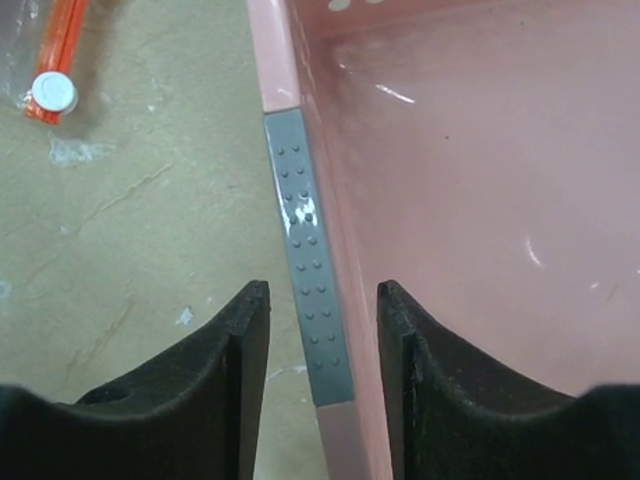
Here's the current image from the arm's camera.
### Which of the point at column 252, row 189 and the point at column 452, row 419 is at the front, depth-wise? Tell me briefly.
The point at column 452, row 419 is nearer the lens.

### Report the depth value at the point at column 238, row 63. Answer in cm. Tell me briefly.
It's roughly 23.6 cm from the lens.

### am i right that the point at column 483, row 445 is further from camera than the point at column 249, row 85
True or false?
False.

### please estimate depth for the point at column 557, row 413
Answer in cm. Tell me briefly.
Depth: 4.1 cm.

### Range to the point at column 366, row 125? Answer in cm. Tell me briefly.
Around 22.8 cm.

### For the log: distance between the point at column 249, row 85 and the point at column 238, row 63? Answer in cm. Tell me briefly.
Best guess: 1.1 cm.

